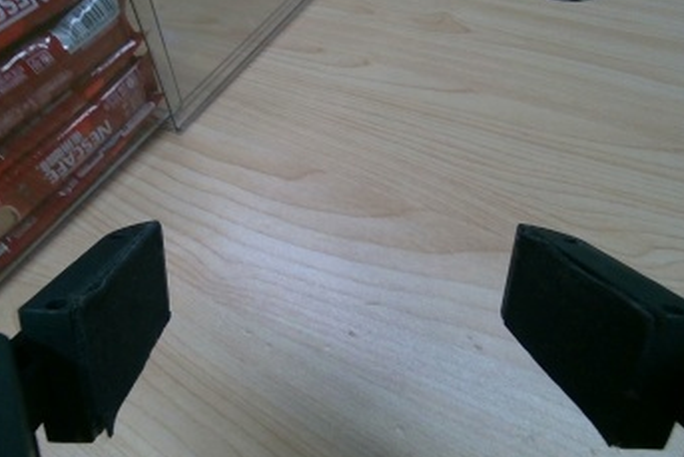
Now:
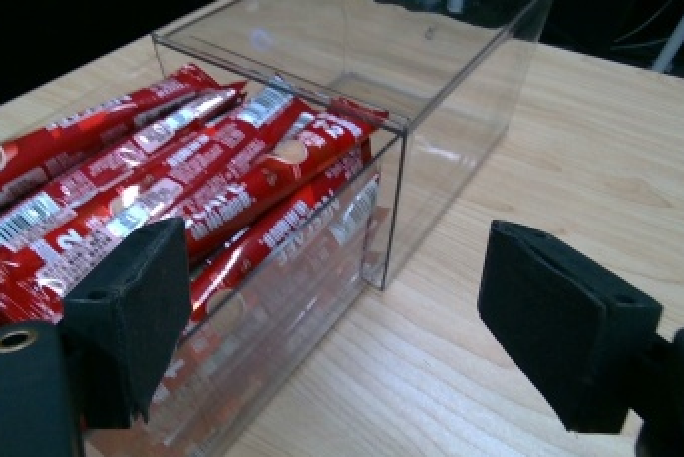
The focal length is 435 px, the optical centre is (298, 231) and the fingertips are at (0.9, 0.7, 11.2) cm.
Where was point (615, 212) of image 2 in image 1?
[417, 42]
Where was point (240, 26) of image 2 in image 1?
out of view
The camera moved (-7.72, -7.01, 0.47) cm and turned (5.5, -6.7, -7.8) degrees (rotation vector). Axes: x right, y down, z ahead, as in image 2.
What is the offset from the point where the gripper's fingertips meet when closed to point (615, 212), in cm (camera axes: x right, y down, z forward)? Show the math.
In image 1: (417, 42)
Lens distortion: small
With the camera's turn undone = (417, 42) rotated by (-5.5, 6.7, 7.8) degrees = (491, 104)
Shift in x = 491 - 615 = -124 px
Pixels from centre = 491 - 298 = 193 px
Depth = (focal length * move right - pixels from centre * move ahead) / shift = (435 * (-7.72) - 193 * 0.47) / (-124) = (-3358.2 - 90.71) / (-124) = -3448.91 / (-124) = 27.8 cm
Right of the camera ~ 20.5 cm
Down from the camera ~ -1.2 cm
Offset = (right, down, depth) - fingertips = (20.5, -1.2, 27.8) - (0.9, 0.7, 11.2) = (19.6, -1.9, 16.6) cm
If I closed now, would that point be between the fingertips? no
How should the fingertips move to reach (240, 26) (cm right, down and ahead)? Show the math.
In image 1: out of view, so can't triangulate
Depth ~ 27.8 cm
Right of the camera = (x - centre x) * depth / focal length = (240 - 298) * 27.8 / 435 = -3.7 cm
Down from the camera = (y - centre y) * depth / focal length = (26 - 231) * 27.8 / 435 = -13.1 cm
Offset = (right, down, depth) - fingertips = (-3.7, -13.1, 27.8) - (0.9, 0.7, 11.2) = (-4.6, -13.8, 16.6) cm
If I closed now, would that point be between the fingertips? no
